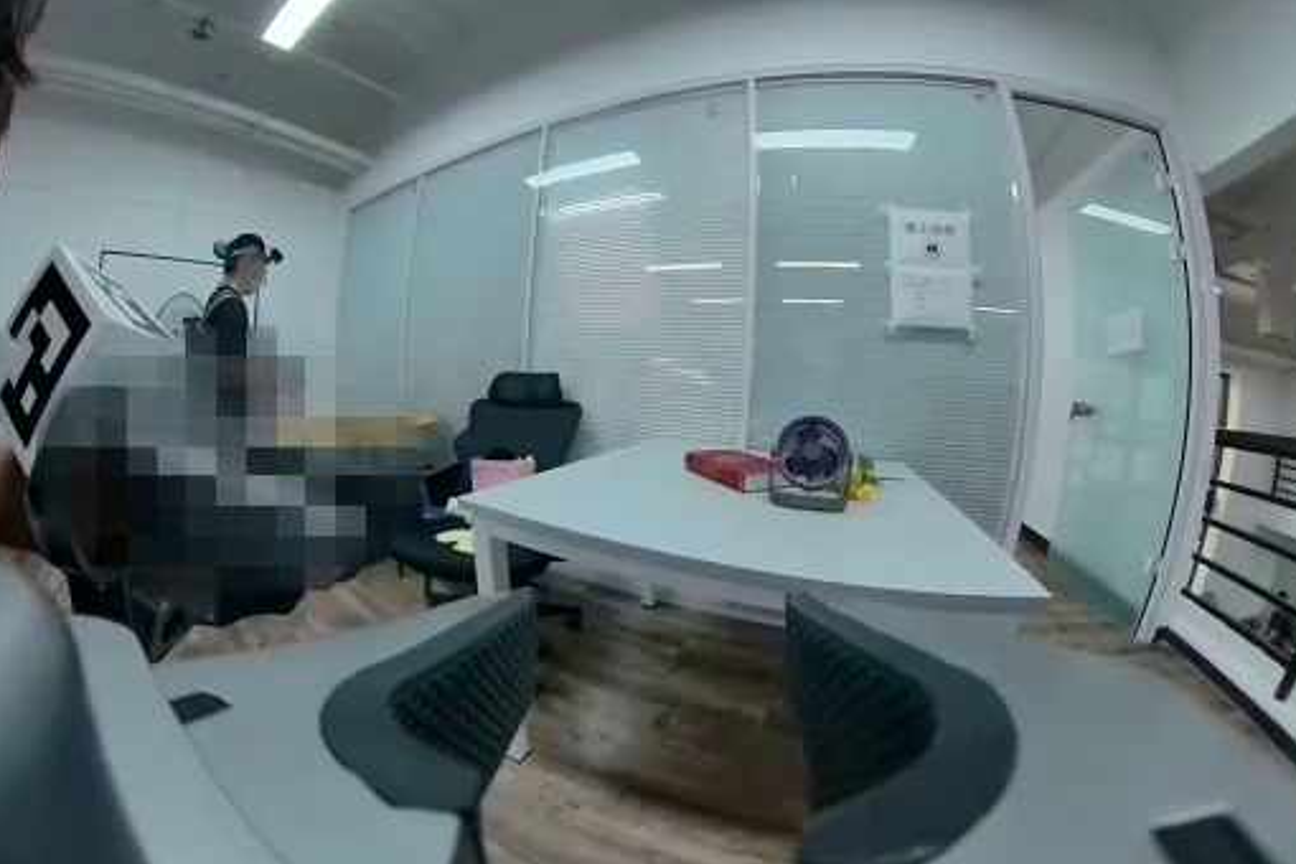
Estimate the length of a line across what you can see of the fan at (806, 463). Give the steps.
Actual size ~ 15.5 cm
Edges: (776, 463), (850, 463)
Size in the image = 850 - 776 = 74 px
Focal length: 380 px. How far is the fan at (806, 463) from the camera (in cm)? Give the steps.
Depth = focal length * actual size / size in the image = 380 * 15.5 / 74 = 79.6 cm
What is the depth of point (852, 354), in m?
1.362
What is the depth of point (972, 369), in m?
1.187
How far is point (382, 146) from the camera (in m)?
2.528
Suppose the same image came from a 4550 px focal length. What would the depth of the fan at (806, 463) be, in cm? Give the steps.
Depth = focal length * actual size / size in the image = 4550 * 15.5 / 74 = 953.0 cm
